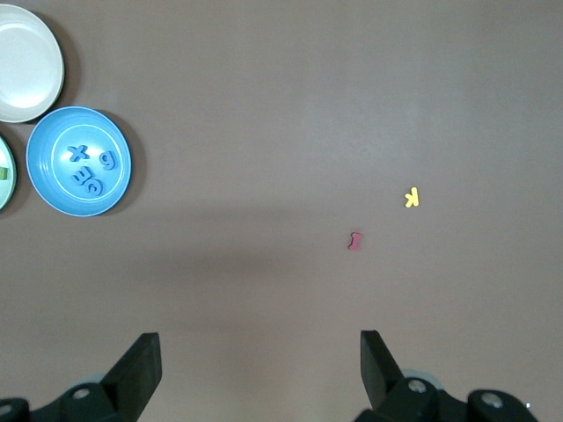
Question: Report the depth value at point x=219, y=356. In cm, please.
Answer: 67.0cm

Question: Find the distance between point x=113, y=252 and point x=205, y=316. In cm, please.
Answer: 21.7cm

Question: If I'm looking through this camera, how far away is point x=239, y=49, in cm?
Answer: 58.8cm

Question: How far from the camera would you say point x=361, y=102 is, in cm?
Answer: 58.7cm

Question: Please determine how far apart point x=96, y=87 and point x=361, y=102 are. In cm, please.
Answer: 47.8cm

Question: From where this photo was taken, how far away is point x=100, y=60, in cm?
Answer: 60.8cm

